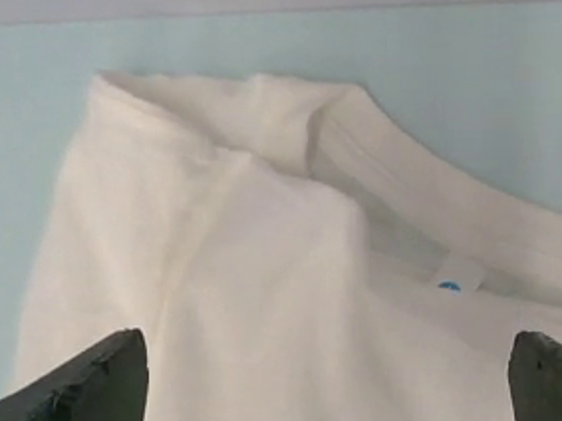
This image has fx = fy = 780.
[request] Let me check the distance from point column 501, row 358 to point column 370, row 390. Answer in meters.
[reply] 0.048
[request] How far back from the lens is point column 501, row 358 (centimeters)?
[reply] 26.4
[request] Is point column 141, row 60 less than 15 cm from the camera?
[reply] Nope.
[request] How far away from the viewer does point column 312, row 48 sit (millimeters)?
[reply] 326
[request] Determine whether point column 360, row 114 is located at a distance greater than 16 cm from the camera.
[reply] Yep.
